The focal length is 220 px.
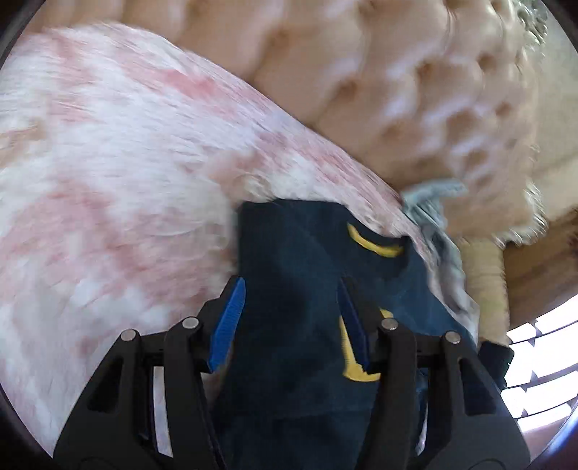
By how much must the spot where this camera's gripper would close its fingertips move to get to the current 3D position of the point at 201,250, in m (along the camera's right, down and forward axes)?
(-0.061, -0.021, 0.014)

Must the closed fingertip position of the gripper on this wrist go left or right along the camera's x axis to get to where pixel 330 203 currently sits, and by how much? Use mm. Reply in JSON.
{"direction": "right", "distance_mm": 48}

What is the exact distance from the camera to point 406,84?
295 millimetres

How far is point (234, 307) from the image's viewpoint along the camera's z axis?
9.7cm

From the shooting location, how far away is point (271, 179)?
0.231 meters

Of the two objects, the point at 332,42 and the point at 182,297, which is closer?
the point at 182,297

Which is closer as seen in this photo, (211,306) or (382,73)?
(211,306)

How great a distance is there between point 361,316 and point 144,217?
0.437 ft

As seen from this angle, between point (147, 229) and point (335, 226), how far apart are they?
0.198 metres

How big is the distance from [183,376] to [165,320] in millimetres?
73

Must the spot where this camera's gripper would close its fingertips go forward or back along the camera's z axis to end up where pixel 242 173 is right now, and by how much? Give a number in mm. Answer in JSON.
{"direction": "forward", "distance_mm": 72}

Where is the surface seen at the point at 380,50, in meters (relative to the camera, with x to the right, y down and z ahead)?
(0.142, -0.288, 0.248)

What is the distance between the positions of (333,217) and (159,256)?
19.6 cm

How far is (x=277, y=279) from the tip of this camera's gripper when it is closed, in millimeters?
38

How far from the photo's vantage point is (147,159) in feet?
0.429

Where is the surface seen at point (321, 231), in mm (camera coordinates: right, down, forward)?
(32, 1, 238)

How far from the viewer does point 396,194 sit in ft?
1.627

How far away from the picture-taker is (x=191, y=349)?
63mm

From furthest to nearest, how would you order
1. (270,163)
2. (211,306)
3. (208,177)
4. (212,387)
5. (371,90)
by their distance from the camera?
1. (371,90)
2. (270,163)
3. (208,177)
4. (212,387)
5. (211,306)

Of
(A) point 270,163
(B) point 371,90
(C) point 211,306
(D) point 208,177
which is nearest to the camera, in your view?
(C) point 211,306

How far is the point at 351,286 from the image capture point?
3.98 inches

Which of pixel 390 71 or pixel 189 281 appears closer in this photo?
pixel 189 281

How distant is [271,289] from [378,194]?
13.17 inches

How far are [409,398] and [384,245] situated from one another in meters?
0.287

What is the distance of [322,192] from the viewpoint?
0.965 ft

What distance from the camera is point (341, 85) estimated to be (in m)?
0.319

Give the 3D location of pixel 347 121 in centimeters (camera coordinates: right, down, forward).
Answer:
(10.7, -20.9, 38.3)
